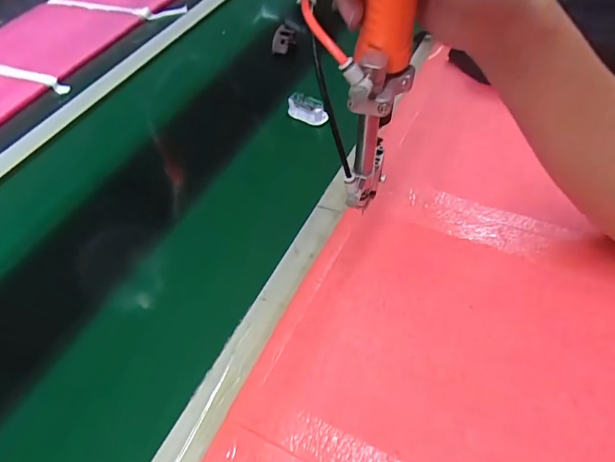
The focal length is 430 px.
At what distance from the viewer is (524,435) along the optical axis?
0.303 metres

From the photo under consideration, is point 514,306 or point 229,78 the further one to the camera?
point 229,78

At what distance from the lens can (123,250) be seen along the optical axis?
867mm

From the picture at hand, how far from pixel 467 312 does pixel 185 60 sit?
0.879 meters

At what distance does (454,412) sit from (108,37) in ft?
2.585

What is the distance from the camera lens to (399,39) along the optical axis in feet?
0.800

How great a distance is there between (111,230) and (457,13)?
0.777 meters

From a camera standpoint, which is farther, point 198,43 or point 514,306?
point 198,43

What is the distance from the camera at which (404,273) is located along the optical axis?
1.295 ft

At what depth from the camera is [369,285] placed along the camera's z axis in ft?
1.281

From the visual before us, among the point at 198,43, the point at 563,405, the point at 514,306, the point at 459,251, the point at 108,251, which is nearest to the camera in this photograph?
the point at 563,405

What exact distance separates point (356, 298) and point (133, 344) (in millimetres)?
636

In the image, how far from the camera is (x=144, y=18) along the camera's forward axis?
2.529 feet

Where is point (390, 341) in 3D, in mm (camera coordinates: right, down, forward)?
(69, 92, 359)

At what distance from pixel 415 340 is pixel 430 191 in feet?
0.548

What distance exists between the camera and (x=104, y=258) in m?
0.831

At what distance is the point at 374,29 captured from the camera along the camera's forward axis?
0.239 metres

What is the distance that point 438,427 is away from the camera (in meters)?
0.314

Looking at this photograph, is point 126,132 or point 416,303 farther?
point 126,132

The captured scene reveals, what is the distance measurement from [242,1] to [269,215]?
0.507 meters

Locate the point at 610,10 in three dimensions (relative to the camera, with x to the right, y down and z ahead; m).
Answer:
(0.349, -0.253, 0.496)

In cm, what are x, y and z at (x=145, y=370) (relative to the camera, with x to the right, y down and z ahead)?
(-32.4, 27.8, 86.2)

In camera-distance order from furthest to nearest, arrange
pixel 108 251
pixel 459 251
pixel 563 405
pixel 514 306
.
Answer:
pixel 108 251 > pixel 459 251 > pixel 514 306 > pixel 563 405
